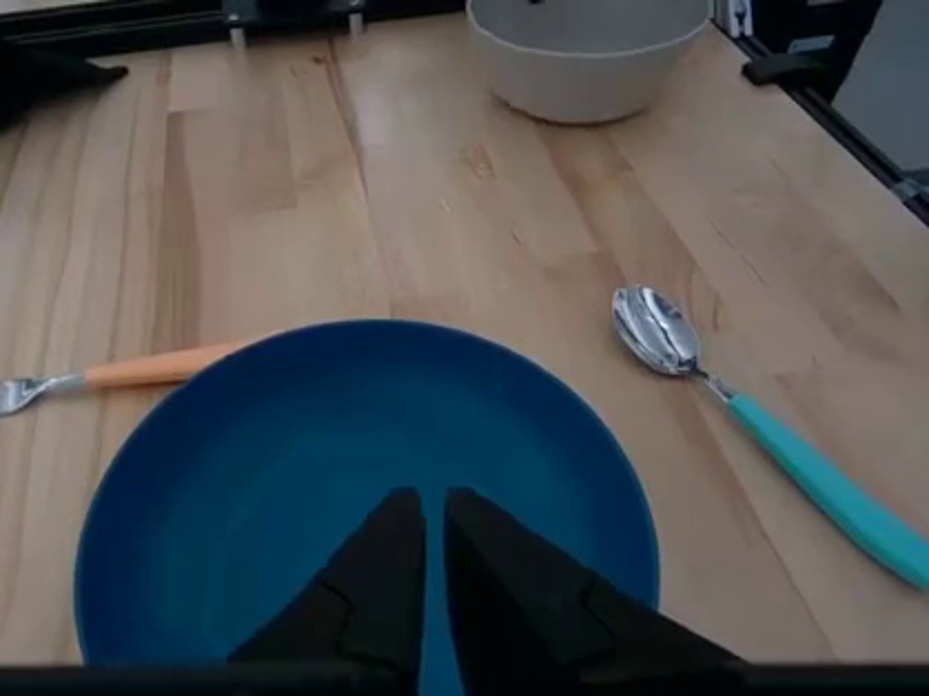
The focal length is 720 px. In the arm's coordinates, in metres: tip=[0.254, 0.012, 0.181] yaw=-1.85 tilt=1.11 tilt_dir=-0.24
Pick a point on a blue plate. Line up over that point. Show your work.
Blue plate: pixel (360, 408)
Spot straight below the gripper: below the picture
Error right in the picture ≈ -0.028 m
Error up in the picture ≈ 0.160 m
Picture right, in the arm's axes = (cos(yaw), sin(yaw)) = (cos(-1.85), sin(-1.85)) = (-0.276, -0.961)
Picture up, in the arm's axes = (-sin(yaw), cos(yaw)) = (0.961, -0.276)
Move = error right * picture right + error up * picture up = -0.028 * (-0.276, -0.961) + 0.160 * (0.961, -0.276) = (0.161, -0.017) m
New position = tip + move = (0.254, 0.012) + (0.161, -0.017) = (0.415, -0.005) m
Distance to move = sqrt(0.161^2 + (-0.017)^2) = 0.162 m
Lined up before moving (within 0.02 m)? 0.162 >= 0.02, so no
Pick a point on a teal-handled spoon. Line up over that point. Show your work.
Teal-handled spoon: pixel (657, 331)
Spot straight below the gripper: below the picture
Error right in the picture ≈ 0.121 m
Error up in the picture ≈ 0.216 m
Picture right, in the arm's axes = (cos(yaw), sin(yaw)) = (cos(-1.85), sin(-1.85)) = (-0.276, -0.961)
Picture up, in the arm's axes = (-sin(yaw), cos(yaw)) = (0.961, -0.276)
Move = error right * picture right + error up * picture up = 0.121 * (-0.276, -0.961) + 0.216 * (0.961, -0.276) = (0.174, -0.176) m
New position = tip + move = (0.254, 0.012) + (0.174, -0.176) = (0.428, -0.164) m
Distance to move = sqrt(0.174^2 + (-0.176)^2) = 0.247 m
Lined up before moving (within 0.02 m)? 0.247 >= 0.02, so no
